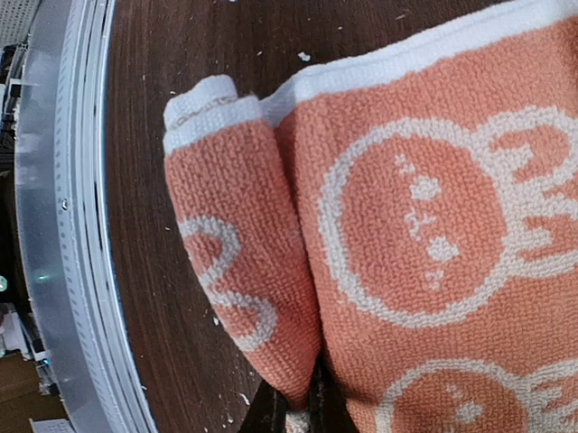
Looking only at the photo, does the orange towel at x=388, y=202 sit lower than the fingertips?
no
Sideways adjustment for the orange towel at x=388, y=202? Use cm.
2.0 to the right
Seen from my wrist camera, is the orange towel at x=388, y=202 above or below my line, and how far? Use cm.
6.2 up
